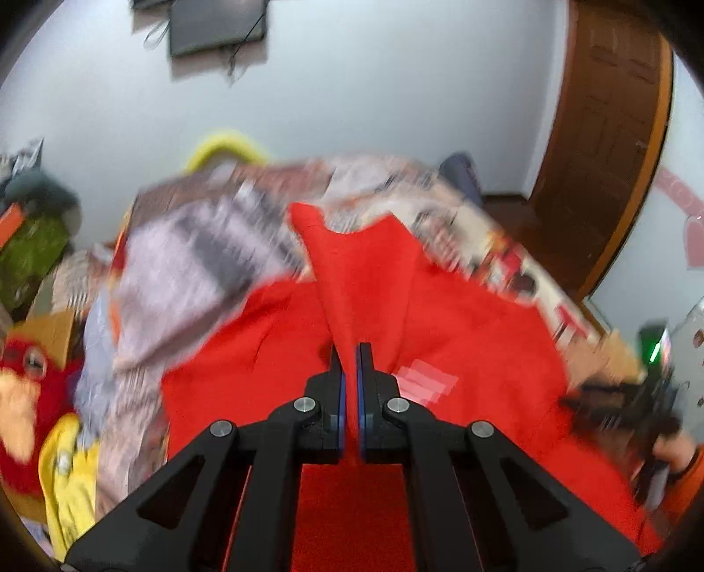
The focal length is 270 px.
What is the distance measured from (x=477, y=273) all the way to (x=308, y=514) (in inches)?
16.78

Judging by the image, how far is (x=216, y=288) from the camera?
0.333 meters

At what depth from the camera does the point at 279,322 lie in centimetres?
30.8

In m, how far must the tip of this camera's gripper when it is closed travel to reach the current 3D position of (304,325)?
0.180

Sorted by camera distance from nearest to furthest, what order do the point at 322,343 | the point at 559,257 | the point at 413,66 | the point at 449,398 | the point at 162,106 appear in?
the point at 449,398
the point at 322,343
the point at 162,106
the point at 413,66
the point at 559,257

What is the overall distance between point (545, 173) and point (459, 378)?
208.3cm

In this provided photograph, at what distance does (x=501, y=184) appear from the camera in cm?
167.4

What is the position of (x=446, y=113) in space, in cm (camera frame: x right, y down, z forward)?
(50.7, -92.1, 118.5)

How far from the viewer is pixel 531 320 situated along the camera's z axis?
311mm

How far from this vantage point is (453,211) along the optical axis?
49.3cm

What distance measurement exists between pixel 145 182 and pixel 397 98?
1.242 metres

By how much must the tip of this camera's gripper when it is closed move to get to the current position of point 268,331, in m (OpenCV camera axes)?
(-0.097, 0.019, 0.169)

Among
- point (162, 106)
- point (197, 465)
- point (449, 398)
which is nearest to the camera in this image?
point (197, 465)

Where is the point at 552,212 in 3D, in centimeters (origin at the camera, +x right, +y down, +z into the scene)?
(150.0, -54.6, 157.9)

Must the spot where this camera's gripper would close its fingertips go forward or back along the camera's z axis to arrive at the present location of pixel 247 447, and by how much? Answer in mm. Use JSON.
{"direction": "back", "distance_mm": 69}

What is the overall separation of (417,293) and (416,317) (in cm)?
4.0

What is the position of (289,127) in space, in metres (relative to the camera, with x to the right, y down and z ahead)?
(-0.276, -0.688, 1.021)

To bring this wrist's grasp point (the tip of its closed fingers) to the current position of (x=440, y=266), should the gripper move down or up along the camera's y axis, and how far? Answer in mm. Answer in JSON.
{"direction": "up", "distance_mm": 61}

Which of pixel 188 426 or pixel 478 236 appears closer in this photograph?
pixel 188 426

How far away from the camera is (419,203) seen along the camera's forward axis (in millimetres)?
463

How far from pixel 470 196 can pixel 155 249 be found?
1400 millimetres

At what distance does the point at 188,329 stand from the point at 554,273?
1.684 meters

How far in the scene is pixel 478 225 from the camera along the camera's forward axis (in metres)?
0.496

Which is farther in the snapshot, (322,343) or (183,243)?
(183,243)

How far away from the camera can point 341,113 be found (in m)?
1.051

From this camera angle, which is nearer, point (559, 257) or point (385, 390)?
point (385, 390)

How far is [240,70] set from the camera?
2.493 feet
